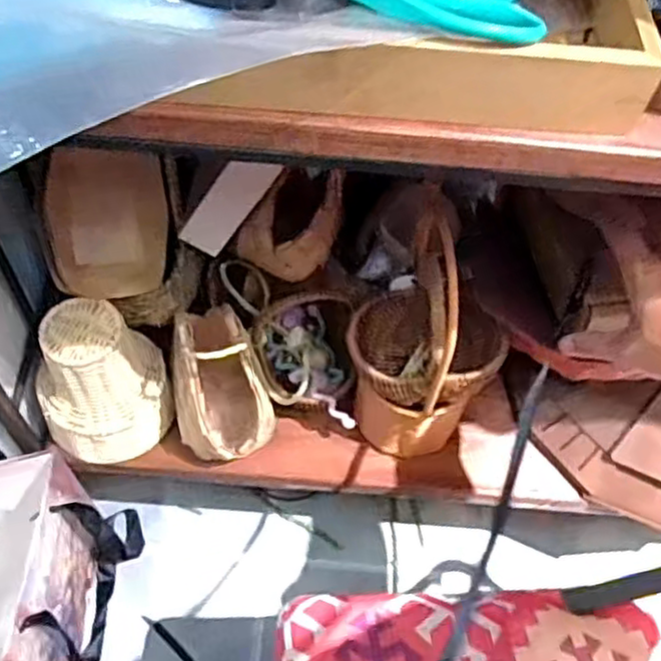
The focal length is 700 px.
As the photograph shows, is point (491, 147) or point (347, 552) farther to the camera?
point (347, 552)

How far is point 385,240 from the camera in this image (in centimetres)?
79.3

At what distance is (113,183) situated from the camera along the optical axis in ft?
2.296

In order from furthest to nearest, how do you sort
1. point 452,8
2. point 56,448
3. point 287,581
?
point 287,581
point 56,448
point 452,8

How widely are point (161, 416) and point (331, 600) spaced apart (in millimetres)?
310

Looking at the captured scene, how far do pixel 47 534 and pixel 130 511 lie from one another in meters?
0.231

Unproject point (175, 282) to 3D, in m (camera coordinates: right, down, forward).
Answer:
(-0.171, -0.052, 0.767)

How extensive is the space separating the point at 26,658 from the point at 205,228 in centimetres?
46.2

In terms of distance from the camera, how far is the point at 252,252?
703 millimetres

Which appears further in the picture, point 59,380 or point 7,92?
point 59,380

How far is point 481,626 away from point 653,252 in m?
0.311

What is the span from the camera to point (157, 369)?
77.5 centimetres

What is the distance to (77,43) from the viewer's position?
0.944 feet

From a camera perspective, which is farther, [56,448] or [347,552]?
[347,552]

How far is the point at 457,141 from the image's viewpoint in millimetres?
372

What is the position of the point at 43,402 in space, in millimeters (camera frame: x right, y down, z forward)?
(-309, 77, 740)

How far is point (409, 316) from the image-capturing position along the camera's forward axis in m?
0.743

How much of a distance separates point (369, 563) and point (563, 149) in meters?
0.703

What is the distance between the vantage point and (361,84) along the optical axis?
0.355 m

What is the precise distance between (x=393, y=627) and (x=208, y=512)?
0.471 meters

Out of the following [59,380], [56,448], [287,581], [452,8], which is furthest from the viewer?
[287,581]

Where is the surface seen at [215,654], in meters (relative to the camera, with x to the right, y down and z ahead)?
(-0.142, 0.402, 0.852)

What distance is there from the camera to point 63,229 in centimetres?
68.5
